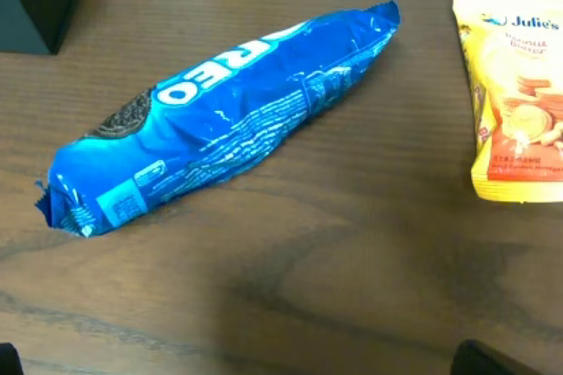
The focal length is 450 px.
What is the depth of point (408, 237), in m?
0.205
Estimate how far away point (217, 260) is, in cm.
20.5
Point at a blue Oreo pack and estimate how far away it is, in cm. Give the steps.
Pixel: (202, 126)
Edges: (40, 208), (396, 29)
Apparent size = sqrt((396 - 40)**2 + (208 - 29)**2) = 398 px
Physical size ~ 17.5 cm
Depth = focal length * physical size / apparent size = 450 * 17.5 / 398 = 19.8 cm
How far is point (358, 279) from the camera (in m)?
0.198
